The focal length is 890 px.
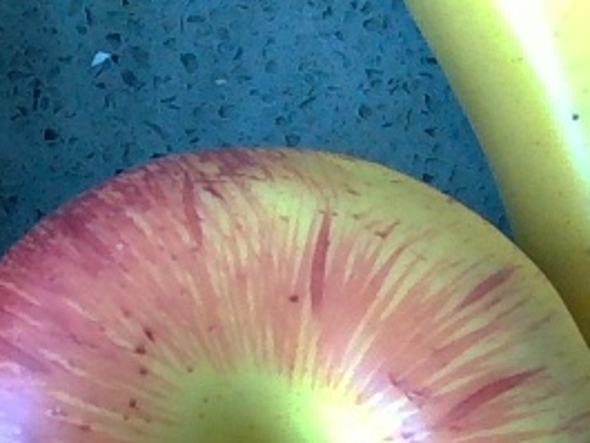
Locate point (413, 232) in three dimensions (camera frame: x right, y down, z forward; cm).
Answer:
(1.0, 0.1, 7.9)

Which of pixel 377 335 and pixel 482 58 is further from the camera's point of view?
pixel 482 58

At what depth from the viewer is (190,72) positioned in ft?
0.49

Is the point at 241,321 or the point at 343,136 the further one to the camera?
the point at 343,136

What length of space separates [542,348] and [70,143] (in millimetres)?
88

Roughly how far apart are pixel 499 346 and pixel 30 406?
40mm

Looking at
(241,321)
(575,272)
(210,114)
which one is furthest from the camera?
(210,114)

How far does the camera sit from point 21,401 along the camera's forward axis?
0.07 meters

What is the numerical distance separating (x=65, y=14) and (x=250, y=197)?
0.269 feet

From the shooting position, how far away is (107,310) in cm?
7.3

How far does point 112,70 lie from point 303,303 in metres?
0.08

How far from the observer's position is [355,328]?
75 mm

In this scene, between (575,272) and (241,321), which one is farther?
(575,272)

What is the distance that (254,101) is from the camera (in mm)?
149

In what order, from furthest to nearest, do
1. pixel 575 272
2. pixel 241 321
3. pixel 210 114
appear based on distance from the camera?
pixel 210 114, pixel 575 272, pixel 241 321

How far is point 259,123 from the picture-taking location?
0.15 meters

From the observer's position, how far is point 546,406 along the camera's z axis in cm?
7.7

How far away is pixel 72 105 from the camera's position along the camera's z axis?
14.3cm

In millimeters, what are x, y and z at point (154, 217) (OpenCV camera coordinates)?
(-12, 0, 77)

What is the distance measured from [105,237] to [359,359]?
0.02 m

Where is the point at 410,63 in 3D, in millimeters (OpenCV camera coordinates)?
(19, -26, 156)

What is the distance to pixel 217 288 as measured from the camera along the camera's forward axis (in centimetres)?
7.4

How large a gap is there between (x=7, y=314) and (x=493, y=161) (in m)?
0.08
